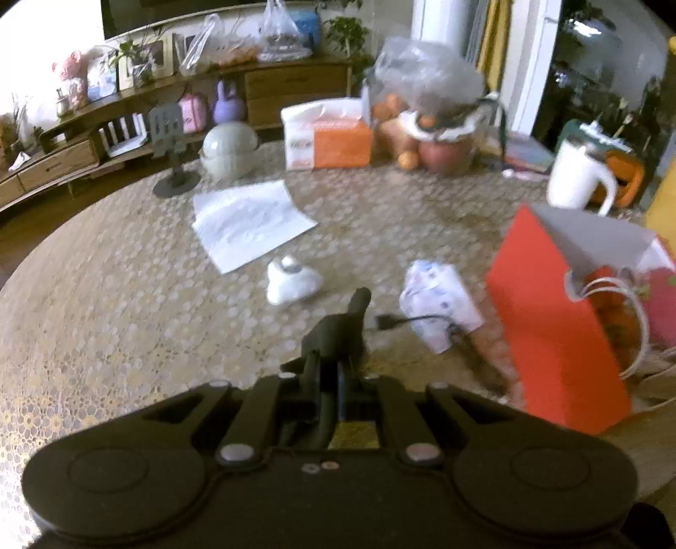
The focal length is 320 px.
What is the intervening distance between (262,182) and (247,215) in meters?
0.105

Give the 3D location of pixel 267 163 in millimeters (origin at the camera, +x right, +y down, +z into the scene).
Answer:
(-105, -205, 484)

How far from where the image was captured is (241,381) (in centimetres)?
24.7

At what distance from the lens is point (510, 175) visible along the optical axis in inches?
20.05

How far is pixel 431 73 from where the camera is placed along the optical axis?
0.323 m

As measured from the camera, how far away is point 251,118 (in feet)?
4.521

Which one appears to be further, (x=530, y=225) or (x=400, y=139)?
(x=400, y=139)

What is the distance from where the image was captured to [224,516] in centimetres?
4.1

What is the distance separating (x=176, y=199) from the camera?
42.0 centimetres

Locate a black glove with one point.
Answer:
(344,325)

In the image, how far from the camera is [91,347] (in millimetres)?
253

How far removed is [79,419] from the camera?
0.202 m

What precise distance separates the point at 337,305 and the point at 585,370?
225mm

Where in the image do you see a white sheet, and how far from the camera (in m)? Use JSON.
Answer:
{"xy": [249, 222], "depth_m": 0.368}

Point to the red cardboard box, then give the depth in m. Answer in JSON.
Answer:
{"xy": [554, 334], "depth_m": 0.203}

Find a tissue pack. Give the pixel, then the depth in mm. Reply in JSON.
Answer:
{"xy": [328, 133], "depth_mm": 424}

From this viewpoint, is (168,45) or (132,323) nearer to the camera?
(132,323)

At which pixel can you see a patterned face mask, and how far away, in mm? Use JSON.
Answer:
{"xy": [440, 300], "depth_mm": 305}

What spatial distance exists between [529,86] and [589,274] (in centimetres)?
155.4

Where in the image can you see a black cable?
[406,321]

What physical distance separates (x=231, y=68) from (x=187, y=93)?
30.1cm

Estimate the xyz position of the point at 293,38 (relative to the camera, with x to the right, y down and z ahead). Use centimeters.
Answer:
(-19.1, -125.3, 120.5)

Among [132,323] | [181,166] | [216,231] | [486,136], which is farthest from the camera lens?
[486,136]
